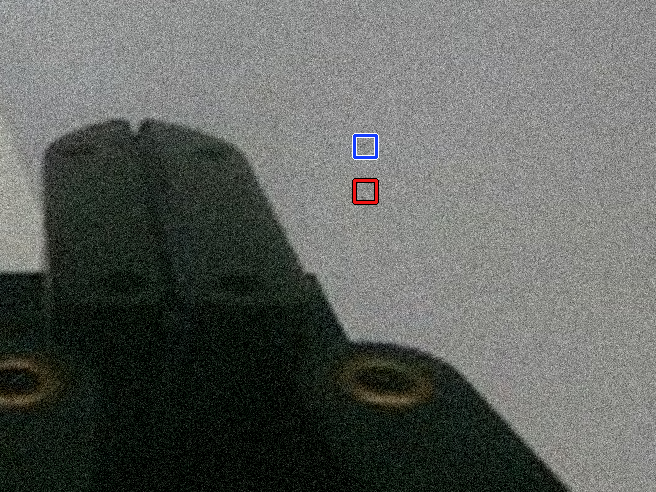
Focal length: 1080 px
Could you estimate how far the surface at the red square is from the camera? about 8.2 inches
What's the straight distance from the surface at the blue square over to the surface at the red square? about 0.4 inches
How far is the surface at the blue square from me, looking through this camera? about 8.4 inches
